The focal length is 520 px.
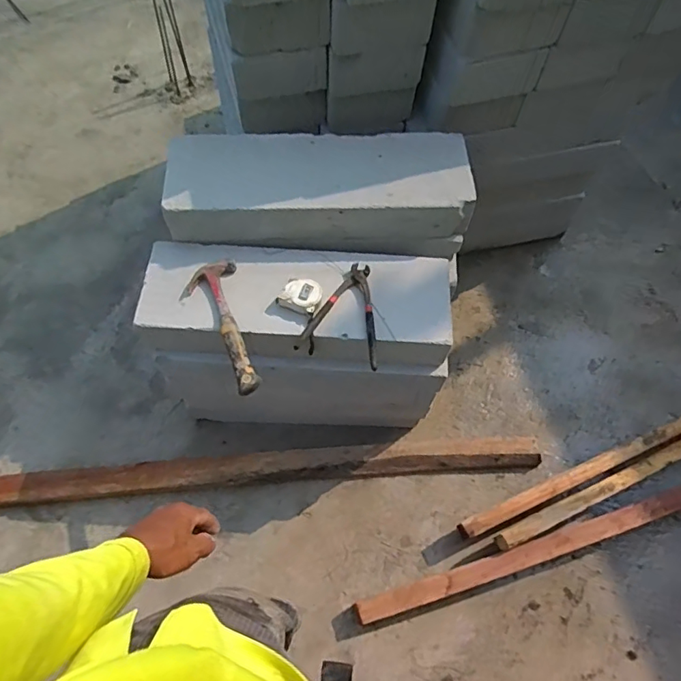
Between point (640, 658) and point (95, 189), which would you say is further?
point (95, 189)

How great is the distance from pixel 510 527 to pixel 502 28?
1.084m

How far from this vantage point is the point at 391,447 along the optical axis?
4.498 feet

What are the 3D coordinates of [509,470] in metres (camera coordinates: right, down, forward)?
(0.454, 0.349, 1.390)

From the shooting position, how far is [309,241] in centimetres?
105.7

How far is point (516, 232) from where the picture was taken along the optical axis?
1690 millimetres

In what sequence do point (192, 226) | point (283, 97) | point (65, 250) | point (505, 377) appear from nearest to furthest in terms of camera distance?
point (192, 226) < point (283, 97) < point (505, 377) < point (65, 250)

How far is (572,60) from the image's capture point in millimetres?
1156

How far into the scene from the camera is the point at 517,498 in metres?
1.257

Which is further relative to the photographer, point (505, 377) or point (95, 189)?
point (95, 189)

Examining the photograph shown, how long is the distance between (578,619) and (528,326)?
32.08 inches

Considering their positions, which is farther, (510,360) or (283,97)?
(510,360)

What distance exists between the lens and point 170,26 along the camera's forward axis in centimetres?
197.4

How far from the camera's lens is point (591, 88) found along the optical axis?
48.89 inches

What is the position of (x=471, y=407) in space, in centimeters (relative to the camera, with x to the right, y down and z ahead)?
(37.9, 19.4, 149.4)

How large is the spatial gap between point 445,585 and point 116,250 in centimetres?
138.8

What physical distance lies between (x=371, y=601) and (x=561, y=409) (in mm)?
750

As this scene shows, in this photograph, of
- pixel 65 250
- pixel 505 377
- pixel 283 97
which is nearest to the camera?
pixel 283 97

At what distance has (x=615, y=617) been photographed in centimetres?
121.9

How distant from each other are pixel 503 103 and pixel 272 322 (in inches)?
29.71

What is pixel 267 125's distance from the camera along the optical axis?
3.917 feet

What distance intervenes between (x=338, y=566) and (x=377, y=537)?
0.394ft

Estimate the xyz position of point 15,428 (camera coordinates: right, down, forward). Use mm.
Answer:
(-898, 242, 1429)
